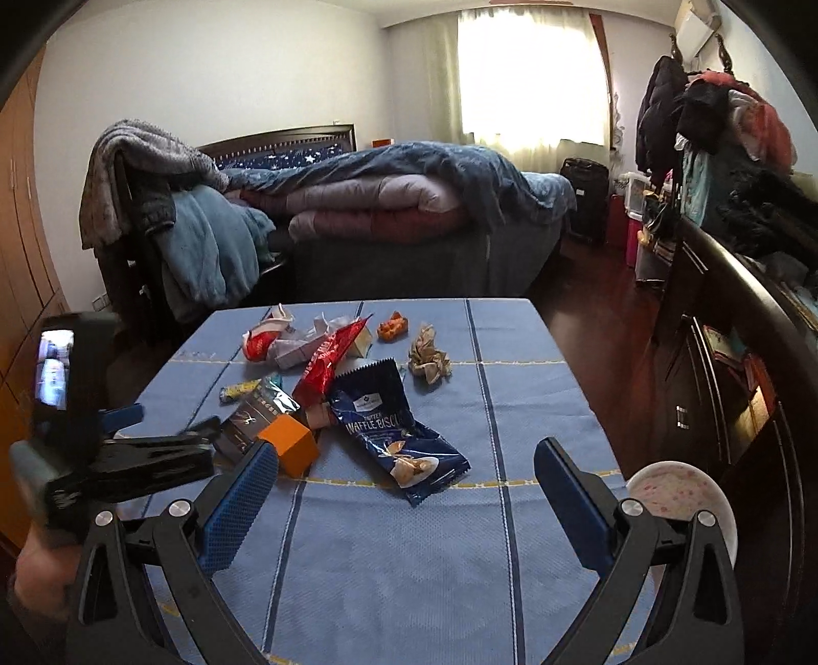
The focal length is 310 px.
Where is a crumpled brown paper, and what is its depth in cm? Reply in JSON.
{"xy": [430, 353], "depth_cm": 32.8}
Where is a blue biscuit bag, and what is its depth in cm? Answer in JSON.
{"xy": [394, 424], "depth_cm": 27.0}
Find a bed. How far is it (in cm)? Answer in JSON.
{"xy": [409, 215], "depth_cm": 65.3}
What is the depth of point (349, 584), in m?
0.17
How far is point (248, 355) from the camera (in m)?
0.34
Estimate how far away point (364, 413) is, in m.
0.28
